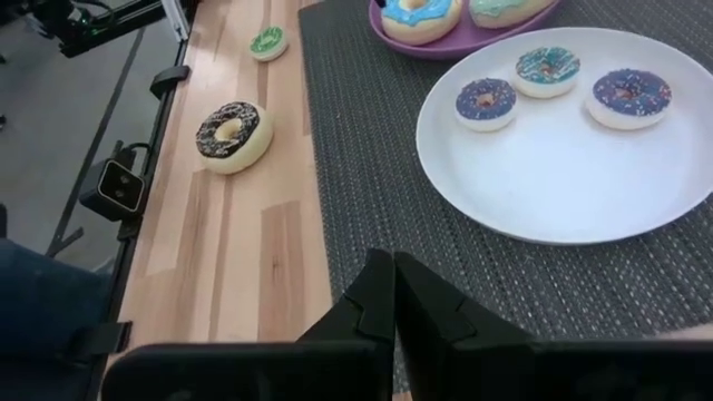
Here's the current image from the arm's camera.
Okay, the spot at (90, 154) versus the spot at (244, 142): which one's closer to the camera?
spot at (244, 142)

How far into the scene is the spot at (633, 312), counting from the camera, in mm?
205

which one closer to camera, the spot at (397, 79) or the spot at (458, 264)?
spot at (458, 264)

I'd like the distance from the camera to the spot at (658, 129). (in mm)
245

